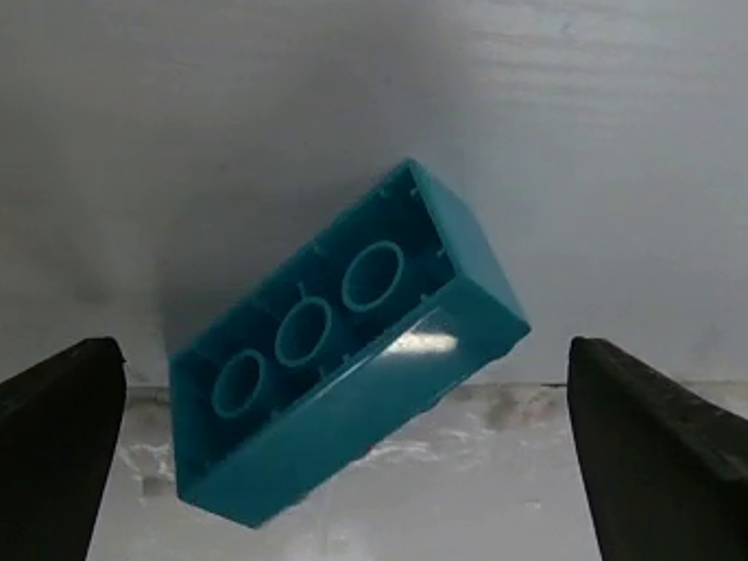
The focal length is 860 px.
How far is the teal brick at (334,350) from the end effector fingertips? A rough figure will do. About 23 mm.
